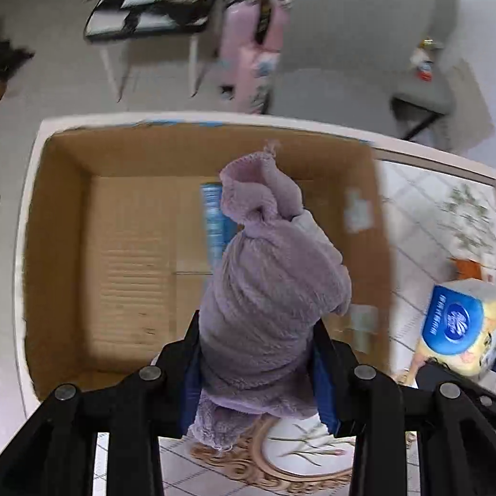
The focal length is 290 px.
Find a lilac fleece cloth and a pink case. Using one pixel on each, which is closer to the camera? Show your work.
Lilac fleece cloth: at (277, 278), depth ≈ 8.8 cm
Pink case: at (256, 64), depth ≈ 81.4 cm
Depths: 8.8 < 81.4
Closer: lilac fleece cloth
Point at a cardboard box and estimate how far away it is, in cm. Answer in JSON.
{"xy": [116, 270], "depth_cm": 30.3}
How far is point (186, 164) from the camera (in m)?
0.306
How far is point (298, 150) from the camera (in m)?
0.286
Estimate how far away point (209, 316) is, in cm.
9.4
